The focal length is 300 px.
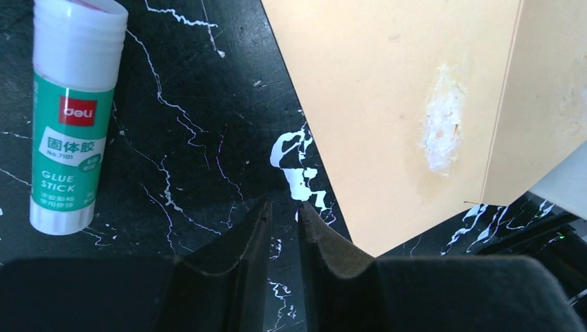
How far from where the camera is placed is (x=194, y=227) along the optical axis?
156mm

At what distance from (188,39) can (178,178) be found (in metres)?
0.06

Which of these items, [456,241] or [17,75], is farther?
[456,241]

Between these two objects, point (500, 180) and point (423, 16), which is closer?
point (423, 16)

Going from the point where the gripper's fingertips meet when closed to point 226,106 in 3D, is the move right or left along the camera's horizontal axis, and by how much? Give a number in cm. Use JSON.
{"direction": "left", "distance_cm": 2.2}

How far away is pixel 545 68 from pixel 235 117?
17.4cm

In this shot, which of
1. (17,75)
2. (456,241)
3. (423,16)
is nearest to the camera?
(17,75)

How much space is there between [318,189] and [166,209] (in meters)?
0.08

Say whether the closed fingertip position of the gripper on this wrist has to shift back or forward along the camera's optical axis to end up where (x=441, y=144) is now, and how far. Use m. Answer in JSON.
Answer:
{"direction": "forward", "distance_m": 0.028}

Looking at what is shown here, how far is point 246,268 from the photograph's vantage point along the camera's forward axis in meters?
0.08

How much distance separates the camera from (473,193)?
22.9cm

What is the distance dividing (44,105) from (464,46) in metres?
0.17

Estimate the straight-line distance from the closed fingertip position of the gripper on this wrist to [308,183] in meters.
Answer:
0.02

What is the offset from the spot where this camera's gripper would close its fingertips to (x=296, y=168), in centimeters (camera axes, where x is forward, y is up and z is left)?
(0.3, 1.8, -0.7)

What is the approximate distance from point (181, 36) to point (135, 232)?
0.317ft

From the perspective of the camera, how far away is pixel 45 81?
0.08 metres

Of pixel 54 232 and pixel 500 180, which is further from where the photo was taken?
pixel 500 180

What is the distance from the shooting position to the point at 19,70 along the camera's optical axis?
8.9cm

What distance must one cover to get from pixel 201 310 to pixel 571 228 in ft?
1.47

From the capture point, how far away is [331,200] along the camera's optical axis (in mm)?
178

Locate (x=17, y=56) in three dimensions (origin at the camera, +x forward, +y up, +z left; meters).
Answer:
(0.087, 0.033, 0.080)

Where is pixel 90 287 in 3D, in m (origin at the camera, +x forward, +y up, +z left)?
(0.031, -0.013, 0.021)

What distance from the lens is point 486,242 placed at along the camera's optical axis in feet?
1.02

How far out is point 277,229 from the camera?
7.07 inches

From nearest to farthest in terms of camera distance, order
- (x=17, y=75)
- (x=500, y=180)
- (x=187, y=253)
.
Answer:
(x=17, y=75) → (x=187, y=253) → (x=500, y=180)

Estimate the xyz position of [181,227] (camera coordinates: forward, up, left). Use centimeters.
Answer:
(15.3, -3.0, 5.5)

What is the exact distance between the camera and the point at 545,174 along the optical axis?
239mm
